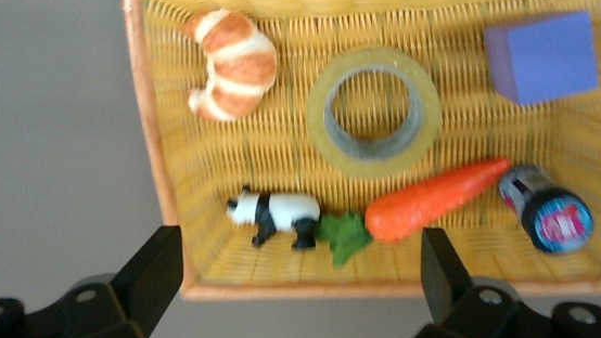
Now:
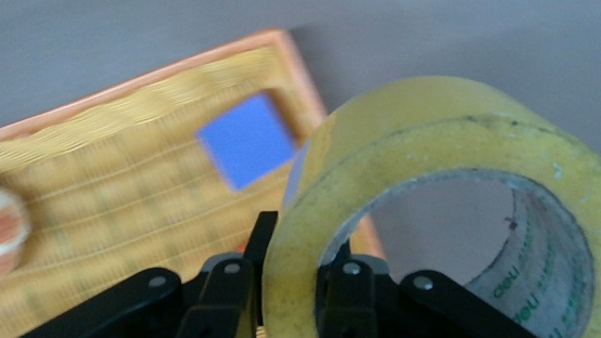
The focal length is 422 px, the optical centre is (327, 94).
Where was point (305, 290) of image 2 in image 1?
out of view
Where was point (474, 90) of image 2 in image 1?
out of view
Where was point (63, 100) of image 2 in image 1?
out of view
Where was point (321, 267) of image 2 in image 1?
moved
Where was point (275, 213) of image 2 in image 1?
on the gripper
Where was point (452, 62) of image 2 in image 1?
out of view
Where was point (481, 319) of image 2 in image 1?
on the gripper
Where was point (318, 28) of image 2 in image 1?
out of view
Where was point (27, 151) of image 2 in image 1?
[304, 2]
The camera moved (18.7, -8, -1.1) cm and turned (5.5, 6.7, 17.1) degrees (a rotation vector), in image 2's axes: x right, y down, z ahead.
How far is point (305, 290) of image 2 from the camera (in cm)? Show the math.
Match in image 1: out of view, so can't triangulate
Depth ≈ 12.1 cm
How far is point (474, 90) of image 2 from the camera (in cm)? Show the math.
Match in image 1: out of view, so can't triangulate
Depth ≈ 12.5 cm
